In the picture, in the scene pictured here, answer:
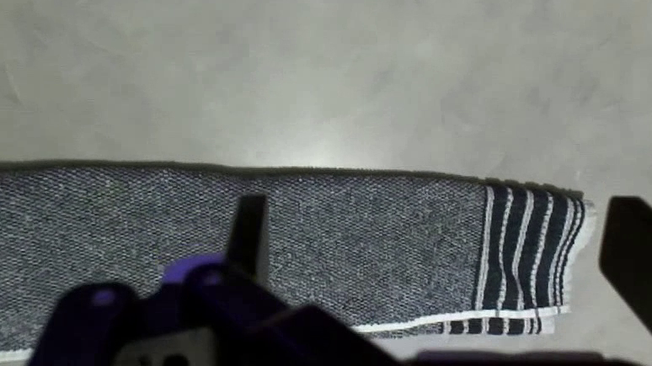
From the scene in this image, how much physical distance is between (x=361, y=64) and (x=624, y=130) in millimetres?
261

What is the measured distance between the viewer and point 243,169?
1.644 feet

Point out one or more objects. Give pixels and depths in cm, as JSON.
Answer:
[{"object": "towel", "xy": [36, 254], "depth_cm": 47.2}]

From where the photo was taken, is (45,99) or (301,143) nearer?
(45,99)

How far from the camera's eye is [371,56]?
1.636 feet

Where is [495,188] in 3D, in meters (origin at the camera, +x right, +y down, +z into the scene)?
(0.148, 0.005, 0.541)

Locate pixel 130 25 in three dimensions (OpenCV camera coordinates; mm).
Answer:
(-146, -117, 453)

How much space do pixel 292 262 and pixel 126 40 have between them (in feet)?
0.716

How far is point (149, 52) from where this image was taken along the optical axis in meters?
0.461

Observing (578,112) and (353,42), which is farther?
(578,112)

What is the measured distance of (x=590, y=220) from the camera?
0.561m

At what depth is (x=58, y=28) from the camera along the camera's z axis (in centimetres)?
44.2

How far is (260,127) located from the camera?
49.5cm

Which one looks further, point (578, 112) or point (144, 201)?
point (578, 112)

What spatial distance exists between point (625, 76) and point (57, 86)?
0.481 meters

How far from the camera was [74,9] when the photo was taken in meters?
0.441

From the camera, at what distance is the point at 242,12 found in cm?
46.7

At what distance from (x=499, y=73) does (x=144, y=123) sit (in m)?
0.298
